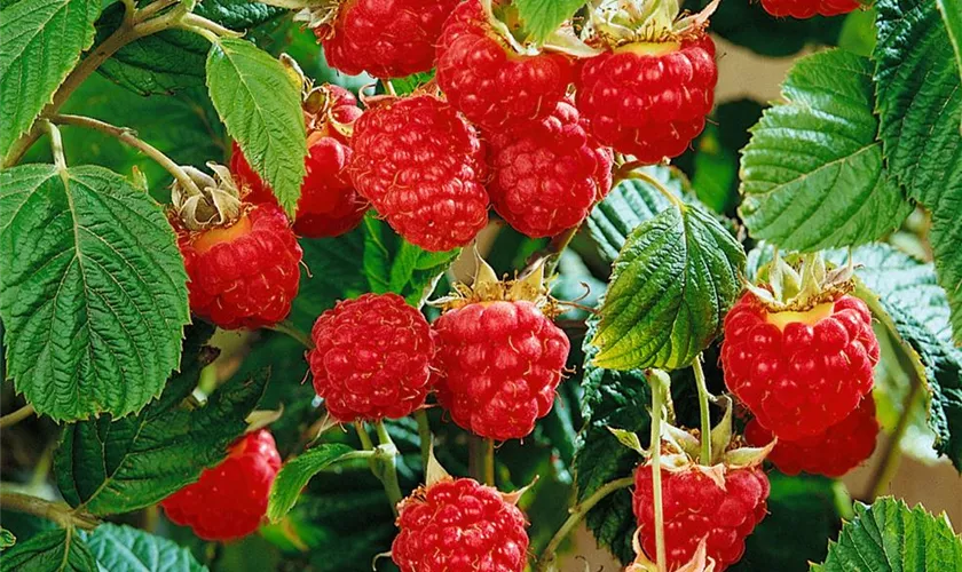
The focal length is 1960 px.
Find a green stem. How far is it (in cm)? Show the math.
Location: (703, 412)
Edges: (699, 354), (708, 465)
Span in pixels = √((708 − 699)² + (465 − 354)²) = 111 px
Actual span ≈ 1.6 cm
Depth = focal length × actual span / span in pixels = 1960 × 1.6 / 111 = 28.3 cm
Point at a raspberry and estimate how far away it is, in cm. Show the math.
Location: (422, 171)
Edges: (380, 102), (466, 243)
Span in pixels = √((466 − 380)² + (243 − 102)²) = 165 px
Actual span ≈ 2.3 cm
Depth = focal length × actual span / span in pixels = 1960 × 2.3 / 165 = 27.3 cm
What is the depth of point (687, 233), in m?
0.28
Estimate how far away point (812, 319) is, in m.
0.28
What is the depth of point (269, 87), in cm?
27.4
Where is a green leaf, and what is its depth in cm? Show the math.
Location: (155, 441)
Edges: (63, 495), (265, 374)
Span in pixels = √((265 − 63)² + (495 − 374)²) = 235 px
Actual span ≈ 3.8 cm
Depth = focal length × actual span / span in pixels = 1960 × 3.8 / 235 = 31.7 cm
